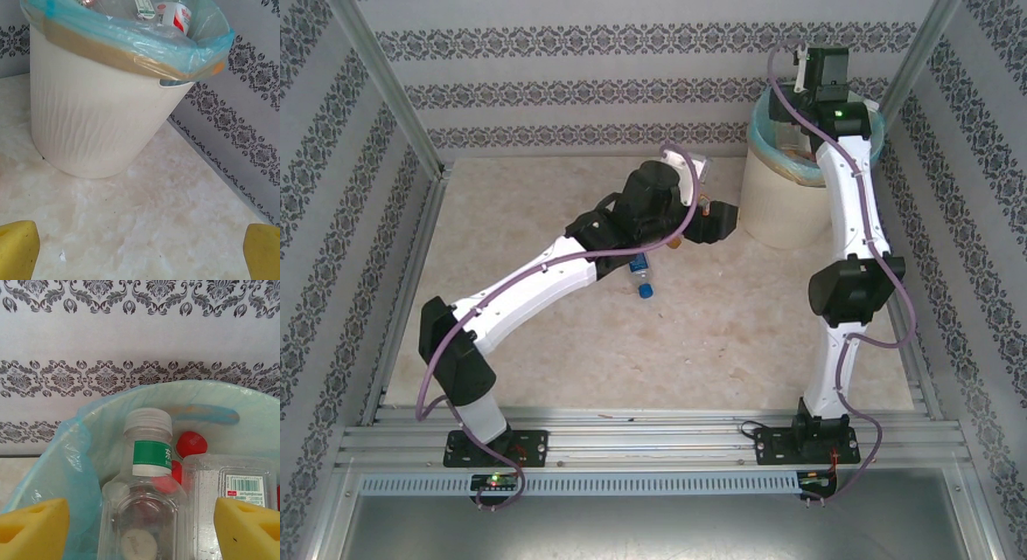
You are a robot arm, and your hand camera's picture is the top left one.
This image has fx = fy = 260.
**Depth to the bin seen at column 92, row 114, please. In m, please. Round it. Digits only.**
0.32

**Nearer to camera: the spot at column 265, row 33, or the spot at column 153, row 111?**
spot at column 153, row 111

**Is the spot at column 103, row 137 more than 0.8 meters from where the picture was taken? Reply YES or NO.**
NO

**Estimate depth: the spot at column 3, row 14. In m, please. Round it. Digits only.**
0.46

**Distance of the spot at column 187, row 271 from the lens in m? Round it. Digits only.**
0.43

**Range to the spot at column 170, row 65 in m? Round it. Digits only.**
0.25

